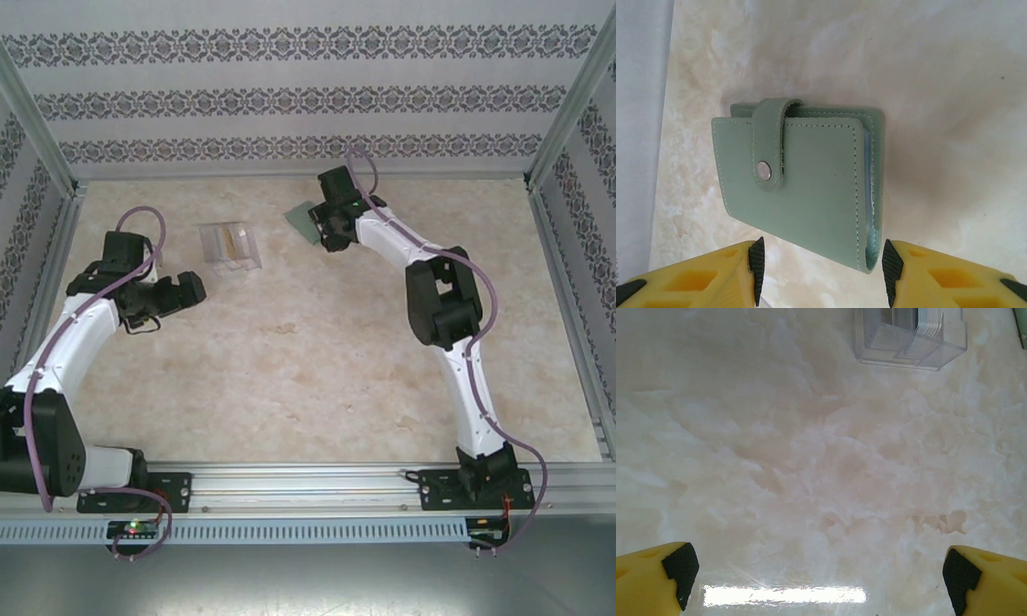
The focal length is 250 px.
Input: Now find how far the thin credit cards at (929, 322) is from point (747, 504). Give it in inches.
Output: Point (747, 504) and the thin credit cards at (929, 322) sit about 7.3 in from each other.
Input: Point (788, 571) from point (941, 488), distance, in inches?
Output: Point (788, 571) and point (941, 488) are 6.9 in apart.
Input: how far apart point (797, 467) and point (879, 561)
Give it in inches.
Output: The estimated distance from point (879, 561) to point (797, 467) is 4.8 in.
Input: Depth estimate for point (797, 467), please. Give it in inches.
Output: The distance from the camera to point (797, 467) comes out to 8.2 in.
Input: What depth does the camera see point (969, 337) at, in inches?
Output: The photo places point (969, 337) at a depth of 10.6 in.
Input: In the actual world, point (651, 478) is how far from point (969, 337), in inches?
Output: In the real scene, point (651, 478) and point (969, 337) are separated by 12.9 in, point to point.
Input: Where along the depth axis is the thin credit cards at (929, 322), counting from the camera, in inches?
Output: Seen from the camera, the thin credit cards at (929, 322) lie at a depth of 6.7 in.
Input: Is the camera more than 3.6 in away from point (788, 571)?
Output: Yes.
